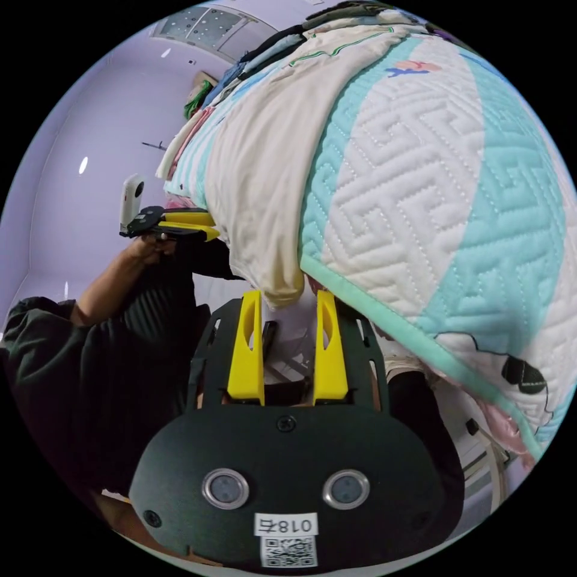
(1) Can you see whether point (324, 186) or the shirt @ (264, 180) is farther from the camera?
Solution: The shirt @ (264, 180).
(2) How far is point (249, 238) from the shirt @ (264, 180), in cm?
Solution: About 7.2cm.
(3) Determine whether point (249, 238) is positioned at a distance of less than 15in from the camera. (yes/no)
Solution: Yes.
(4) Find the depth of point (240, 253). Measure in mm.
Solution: About 223mm.
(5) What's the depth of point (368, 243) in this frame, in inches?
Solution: About 3.6in.
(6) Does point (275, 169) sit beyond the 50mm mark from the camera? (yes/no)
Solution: Yes.
